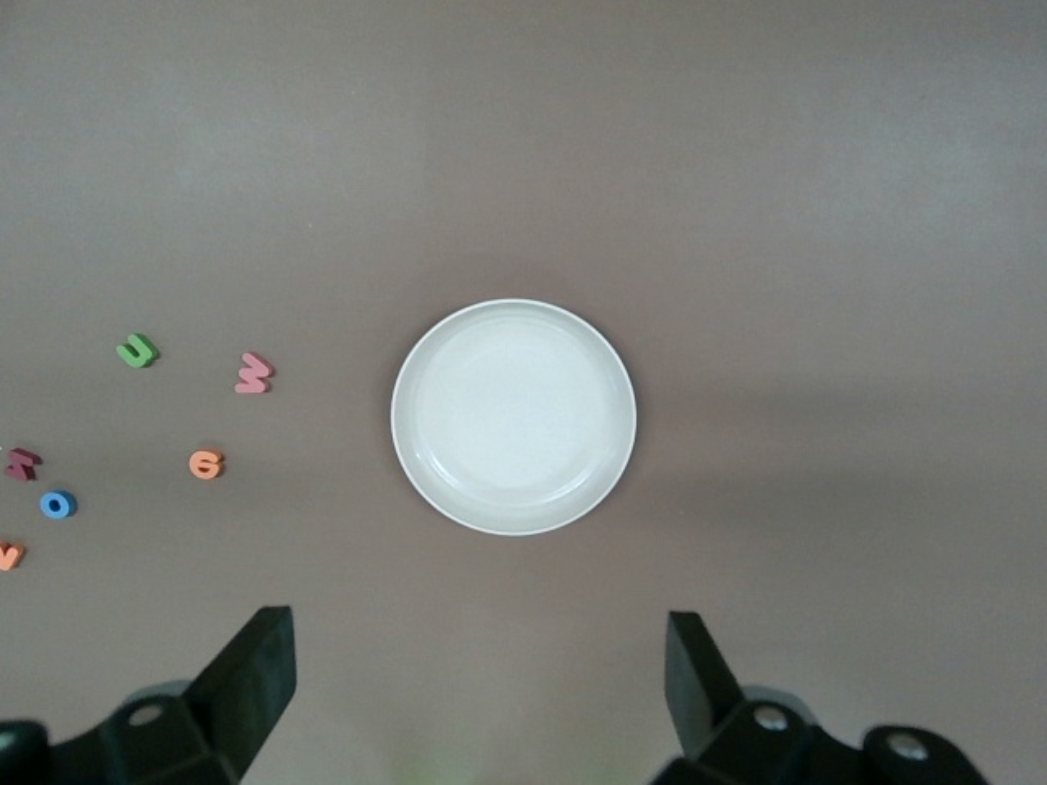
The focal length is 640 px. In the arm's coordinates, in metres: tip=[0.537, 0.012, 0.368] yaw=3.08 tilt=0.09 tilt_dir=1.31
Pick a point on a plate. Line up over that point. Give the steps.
Plate: pixel (514, 401)
Spot straight below the gripper: (518, 375)
Gap right in the image ≈ -0.004 m
Gap up in the image ≈ -0.022 m
Image right, in the arm's axes = (cos(yaw), sin(yaw)) = (cos(3.08), sin(3.08)) = (-0.998, 0.062)
Image up, in the arm's axes = (-sin(yaw), cos(yaw)) = (-0.062, -0.998)
Move = gap right × image right + gap up × image up = -0.004 × (-0.998, 0.062) + (-0.022) × (-0.062, -0.998) = (0.005, 0.022) m
New position = tip + move = (0.537, 0.012) + (0.005, 0.022) = (0.542, 0.034) m
Length of the move = √(0.005² + 0.022²) = 0.023 m
Lined up before moving (within 0.02 m)? 0.023 ≥ 0.02, so no
